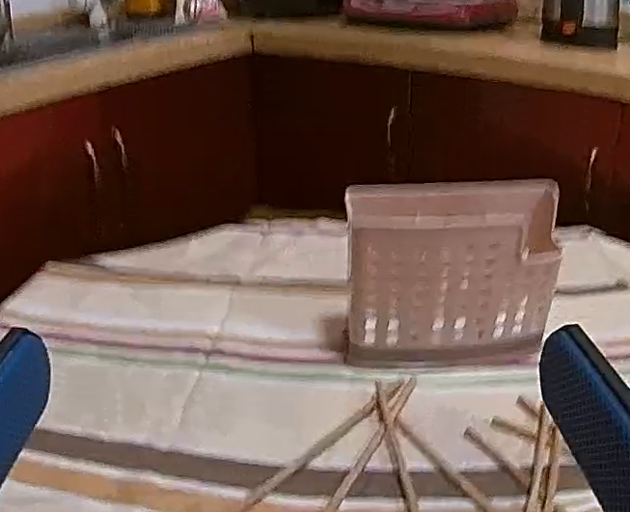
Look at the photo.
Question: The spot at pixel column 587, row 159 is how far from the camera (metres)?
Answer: The camera is 0.836 m from the spot at pixel column 587, row 159.

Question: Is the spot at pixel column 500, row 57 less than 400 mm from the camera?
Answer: No

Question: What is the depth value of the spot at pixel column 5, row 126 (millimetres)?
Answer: That's 746 mm.

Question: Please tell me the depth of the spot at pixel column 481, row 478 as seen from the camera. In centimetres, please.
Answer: About 40.0 cm.

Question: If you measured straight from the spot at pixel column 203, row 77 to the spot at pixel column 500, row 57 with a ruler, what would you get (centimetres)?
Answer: I'd say 53.4 cm.

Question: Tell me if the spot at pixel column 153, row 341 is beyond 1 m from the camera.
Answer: No

